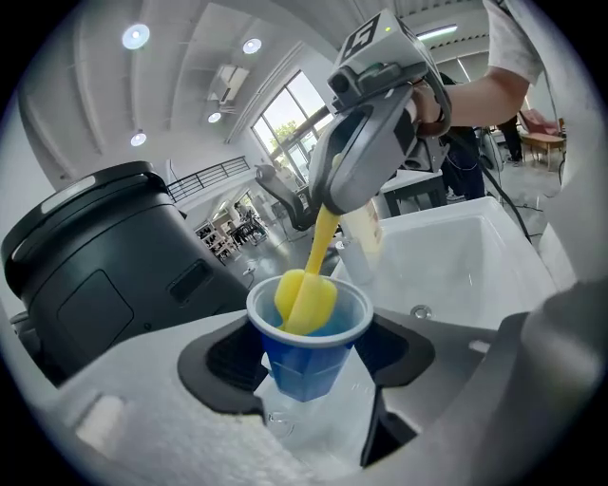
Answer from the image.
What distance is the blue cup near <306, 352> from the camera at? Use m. Approx. 0.063 meters.
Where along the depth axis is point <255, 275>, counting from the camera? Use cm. Approx. 220.5 centimeters.
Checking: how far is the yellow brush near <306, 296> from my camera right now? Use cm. Approx. 7.7 centimeters.
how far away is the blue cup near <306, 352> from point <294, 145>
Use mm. Approx. 6159 millimeters.
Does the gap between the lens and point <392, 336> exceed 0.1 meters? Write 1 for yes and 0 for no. 0
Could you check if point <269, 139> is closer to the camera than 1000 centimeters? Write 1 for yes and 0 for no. 1
